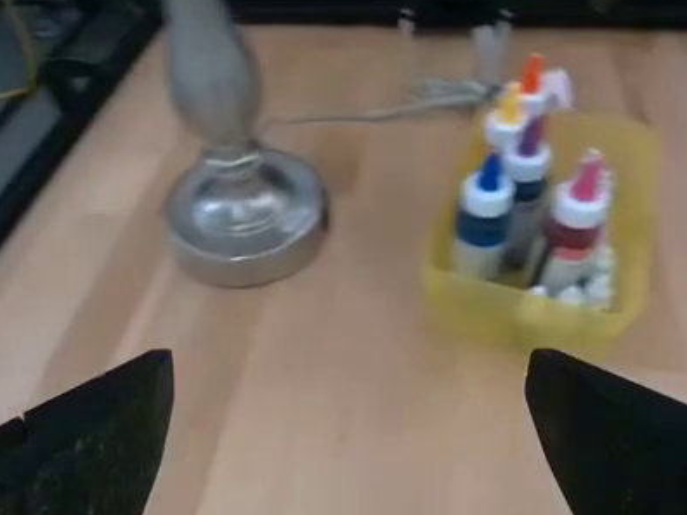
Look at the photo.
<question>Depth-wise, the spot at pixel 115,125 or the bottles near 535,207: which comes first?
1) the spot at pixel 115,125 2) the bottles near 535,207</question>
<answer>2</answer>
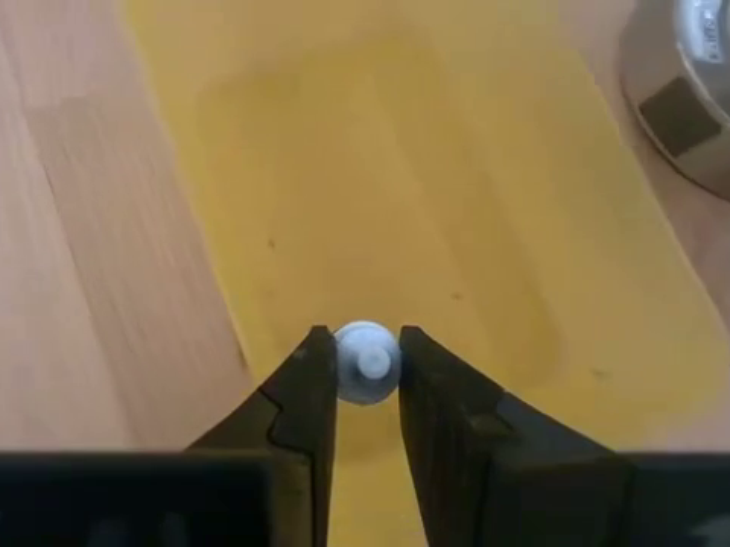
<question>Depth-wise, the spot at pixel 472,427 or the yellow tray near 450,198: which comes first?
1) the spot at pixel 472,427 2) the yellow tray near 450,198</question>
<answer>1</answer>
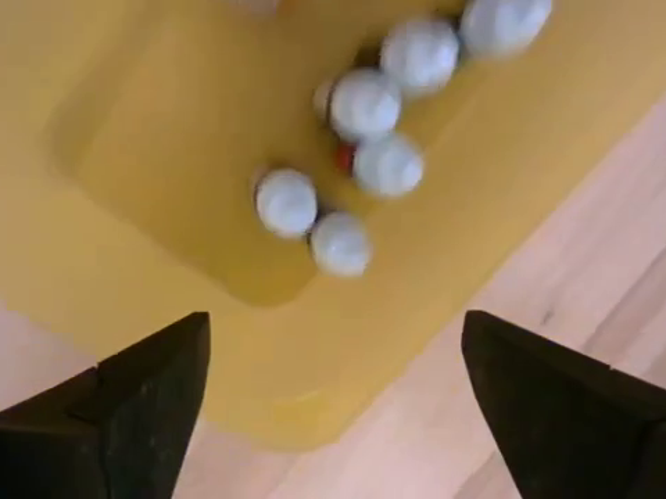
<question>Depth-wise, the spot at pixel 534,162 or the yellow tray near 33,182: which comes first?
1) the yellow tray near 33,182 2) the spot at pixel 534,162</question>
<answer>1</answer>
